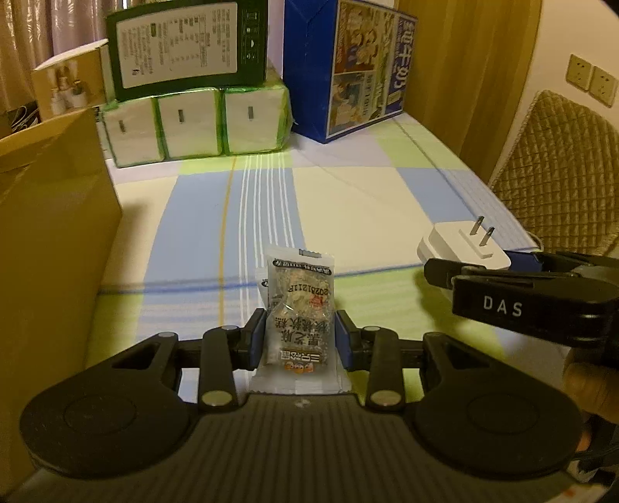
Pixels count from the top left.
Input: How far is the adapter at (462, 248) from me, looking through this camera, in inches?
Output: 7 inches
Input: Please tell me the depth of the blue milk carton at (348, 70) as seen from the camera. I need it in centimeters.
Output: 36 centimeters
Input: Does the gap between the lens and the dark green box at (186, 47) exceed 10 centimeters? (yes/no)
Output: Yes
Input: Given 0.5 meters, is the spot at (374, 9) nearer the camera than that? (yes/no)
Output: Yes
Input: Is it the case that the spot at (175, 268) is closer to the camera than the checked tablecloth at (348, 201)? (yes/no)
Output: Yes
